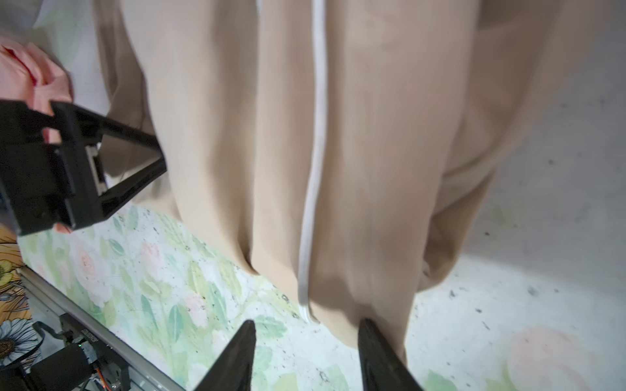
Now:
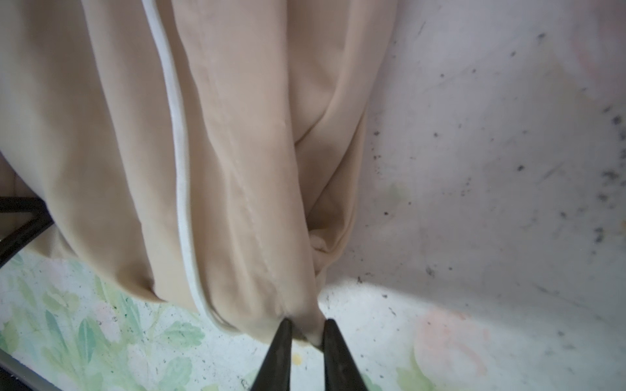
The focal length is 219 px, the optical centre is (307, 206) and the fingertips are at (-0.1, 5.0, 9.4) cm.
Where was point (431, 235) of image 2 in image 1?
[536, 257]
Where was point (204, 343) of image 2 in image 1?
[286, 336]
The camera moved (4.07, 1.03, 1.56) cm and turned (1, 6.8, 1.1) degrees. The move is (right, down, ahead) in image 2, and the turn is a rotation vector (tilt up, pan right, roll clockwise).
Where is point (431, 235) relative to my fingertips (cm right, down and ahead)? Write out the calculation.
Same point in image 1: (536, 257)
Lens distortion: small
Without the rotation = (536, 257) rotated by (-1, -6.8, -1.1) degrees = (489, 252)
Disparity in x = 489 − 431 = 58 px
Pixels from centre = 489 − 307 = 182 px
Depth = (focal length × move right − pixels from centre × move ahead) ÷ disparity = (219 × 4.07 − 182 × 1.56) ÷ 58 = (891.33 − 283.92) ÷ 58 = 607.41 ÷ 58 = 10.5 cm
Right of the camera = (x − centre x) × depth ÷ focal length = (431 − 307) × 10.5 ÷ 219 = 5.9 cm
Down from the camera = (y − centre y) × depth ÷ focal length = (235 − 206) × 10.5 ÷ 219 = 1.4 cm
Offset = (right, down, depth) − fingertips = (5.9, 1.4, 10.5) − (-0.1, 5.0, 9.4) = (6.0, -3.6, 1.1) cm
Between the fingers? no
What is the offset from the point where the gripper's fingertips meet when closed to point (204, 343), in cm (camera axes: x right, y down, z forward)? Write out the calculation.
Same point in image 1: (286, 336)
Lens distortion: small
Without the rotation = (286, 336) rotated by (-1, -6.8, -1.1) degrees = (262, 344)
Disparity in x = 262 − 204 = 58 px
Pixels from centre = 262 − 307 = -45 px
Depth = (focal length × move right − pixels from centre × move ahead) ÷ disparity = (219 × 4.07 − (-45) × 1.56) ÷ 58 = (891.33 − (-70.2)) ÷ 58 = 961.53 ÷ 58 = 16.6 cm
Right of the camera ≈ -7.8 cm
Down from the camera ≈ 9.7 cm
Offset = (right, down, depth) − fingertips = (-7.8, 9.7, 16.6) − (-0.1, 5.0, 9.4) = (-7.7, 4.7, 7.2) cm
Between the fingers? no
